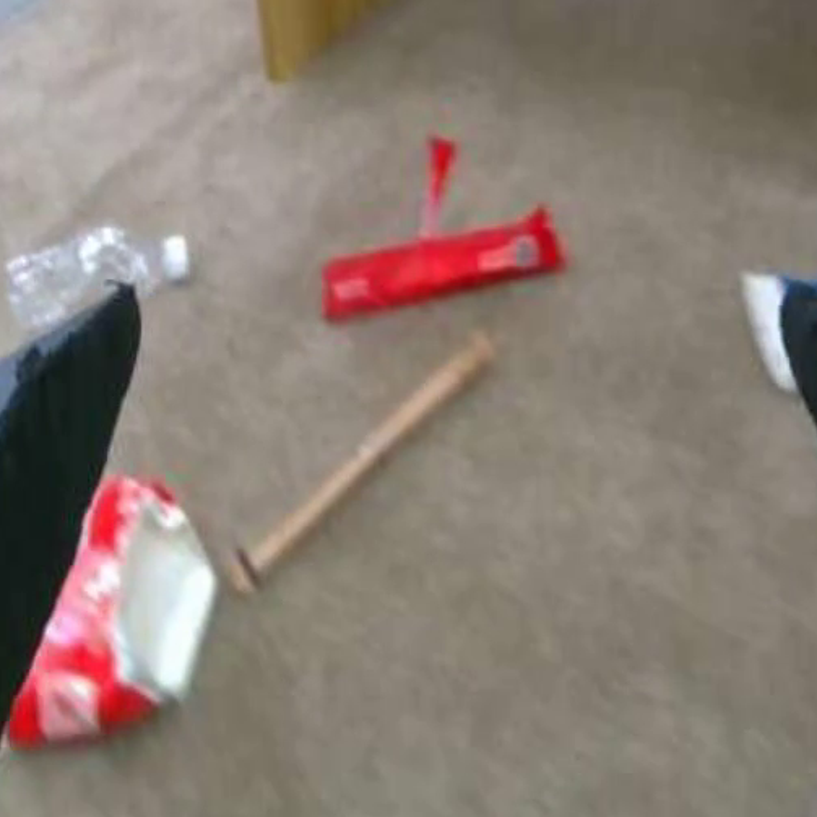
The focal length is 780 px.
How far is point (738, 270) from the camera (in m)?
0.70
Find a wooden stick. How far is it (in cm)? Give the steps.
Pixel: (250, 567)
Edges: (232, 582), (486, 338)
Apparent size = √((486 − 232)² + (582 − 338)²) = 352 px
True size ≈ 25.1 cm
Depth = focal length × true size ÷ apparent size = 780 × 25.1 ÷ 352 = 55.6 cm
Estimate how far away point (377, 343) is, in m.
0.68
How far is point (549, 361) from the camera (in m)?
0.65
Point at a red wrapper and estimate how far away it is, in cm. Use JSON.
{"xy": [429, 267], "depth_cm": 69.8}
